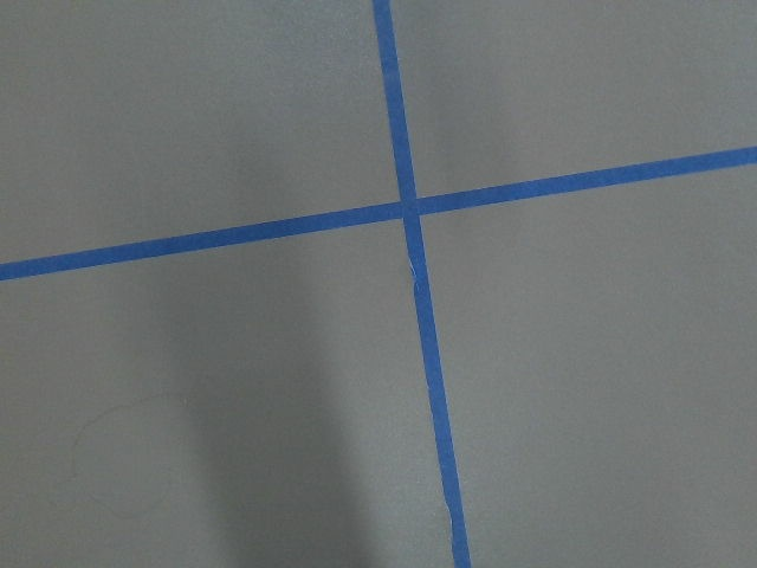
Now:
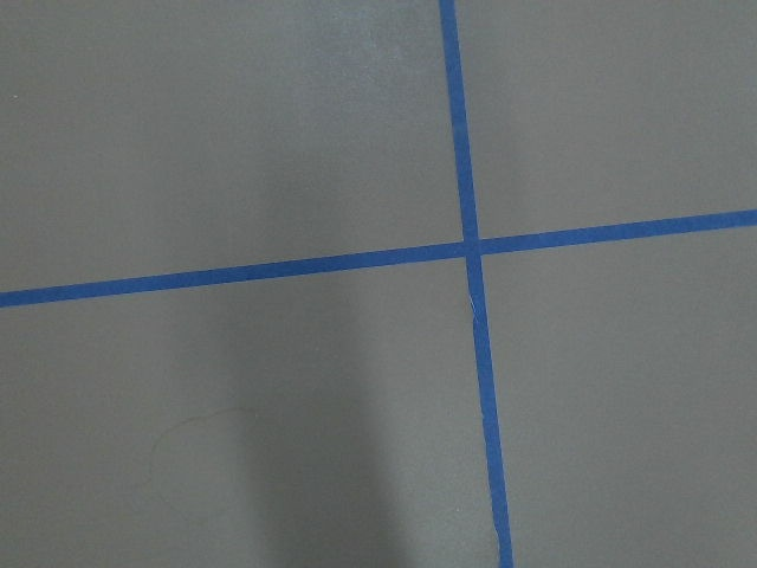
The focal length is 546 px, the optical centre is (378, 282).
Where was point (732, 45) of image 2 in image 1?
out of view
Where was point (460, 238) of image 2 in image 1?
[397, 197]
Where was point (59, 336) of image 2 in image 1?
out of view
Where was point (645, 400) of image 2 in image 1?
[598, 362]
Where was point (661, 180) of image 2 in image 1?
[610, 125]
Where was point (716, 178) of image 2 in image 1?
[668, 121]
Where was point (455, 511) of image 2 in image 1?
[404, 488]
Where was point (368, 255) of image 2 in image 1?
[298, 220]
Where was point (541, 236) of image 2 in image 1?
[483, 191]
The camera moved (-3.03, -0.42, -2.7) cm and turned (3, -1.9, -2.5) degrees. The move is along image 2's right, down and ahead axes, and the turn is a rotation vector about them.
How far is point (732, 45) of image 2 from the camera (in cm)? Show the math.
Match in image 1: out of view, so can't triangulate
Depth by eye ≈ 35.3 cm
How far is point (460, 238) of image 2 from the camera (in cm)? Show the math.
Match in image 1: (397, 197)
Lens distortion: small
With the camera's turn undone = (397, 197) rotated by (-3, 1.9, 2.5) degrees = (418, 227)
Disparity in x = 418 − 460 = -42 px
Pixels from centre = 418 − 378 = 40 px
Depth = (focal length × move right − pixels from centre × move ahead) / disparity = (546 × (-3.03) − 40 × (-2.7)) / (-42) = (-1654.38 − (-108)) / (-42) = -1546.38 / (-42) = 36.8 cm
